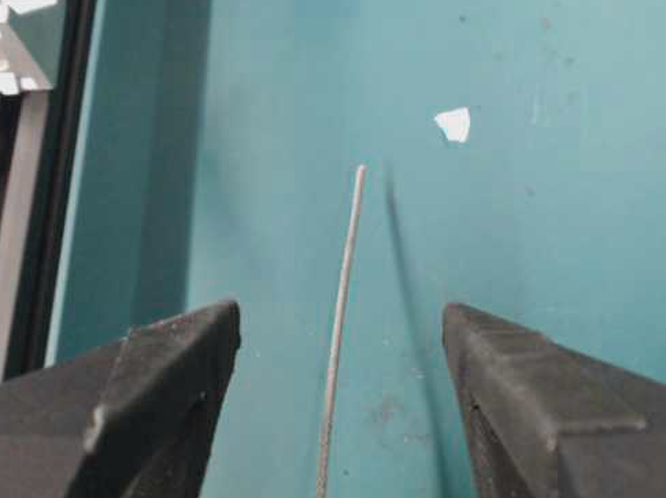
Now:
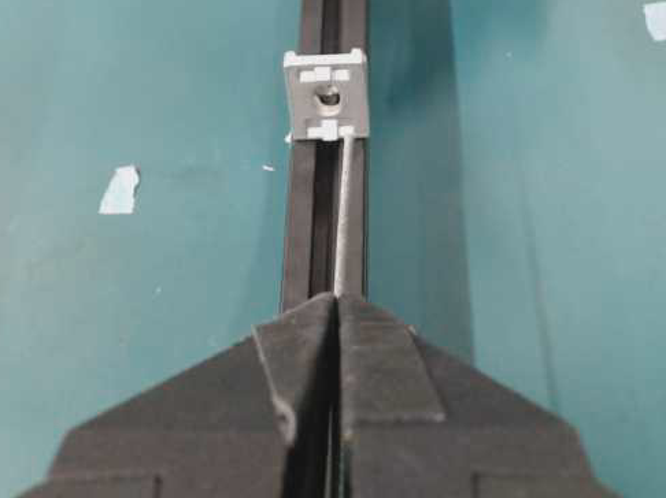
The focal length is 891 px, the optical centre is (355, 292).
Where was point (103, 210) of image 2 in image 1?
out of view
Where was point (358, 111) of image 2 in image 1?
[27, 66]
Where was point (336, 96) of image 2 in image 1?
out of view
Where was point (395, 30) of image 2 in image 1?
out of view
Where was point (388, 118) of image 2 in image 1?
[134, 41]
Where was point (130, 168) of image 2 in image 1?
out of view
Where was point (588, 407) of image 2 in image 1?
[290, 364]
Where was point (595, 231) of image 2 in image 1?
[328, 173]
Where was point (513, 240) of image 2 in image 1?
[243, 182]
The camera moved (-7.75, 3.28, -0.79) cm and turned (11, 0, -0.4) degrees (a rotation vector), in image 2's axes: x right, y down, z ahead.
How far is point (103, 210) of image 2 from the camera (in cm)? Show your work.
In image 1: out of view, so can't triangulate
Depth by eye: about 27.5 cm
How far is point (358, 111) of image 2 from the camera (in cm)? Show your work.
In image 1: (27, 66)
Lens distortion: small
Without the rotation = (27, 66) rotated by (-11, 0, 0.4) degrees = (38, 239)
Shift in x = 38 - 358 = -320 px
Pixels from centre = 38 - 355 = -317 px
Depth = (focal length * move right - pixels from centre * move ahead) / shift = (891 * (-7.75) - (-317) * (-0.79)) / (-320) = (-6905.25 - 250.43) / (-320) = -7155.68 / (-320) = 22.4 cm
